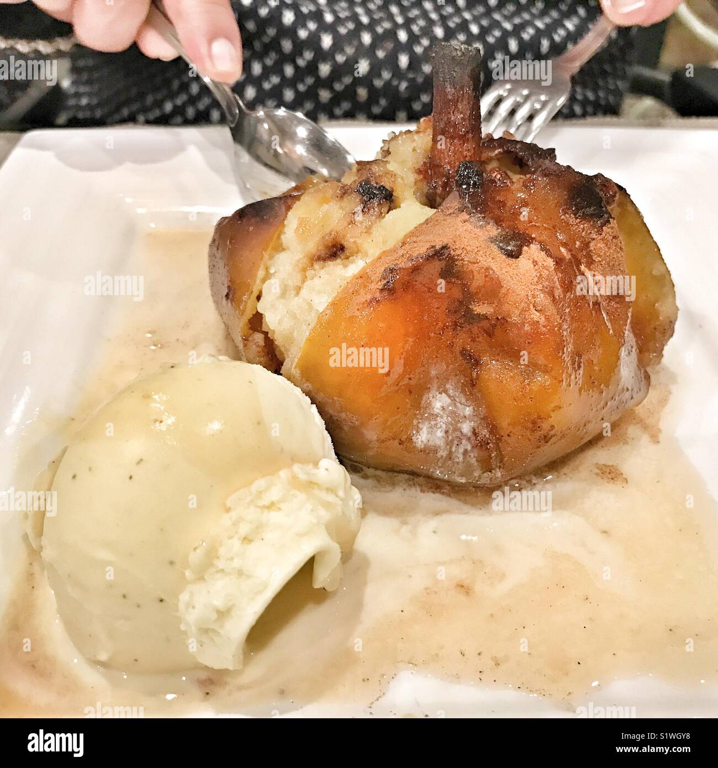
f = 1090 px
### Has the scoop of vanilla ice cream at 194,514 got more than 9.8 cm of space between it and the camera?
yep

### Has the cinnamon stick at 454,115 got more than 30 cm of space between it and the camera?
nope

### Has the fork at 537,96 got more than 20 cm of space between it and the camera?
yep

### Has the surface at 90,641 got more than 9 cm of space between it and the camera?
yep

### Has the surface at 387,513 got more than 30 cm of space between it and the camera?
nope

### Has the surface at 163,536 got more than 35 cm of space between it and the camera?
nope

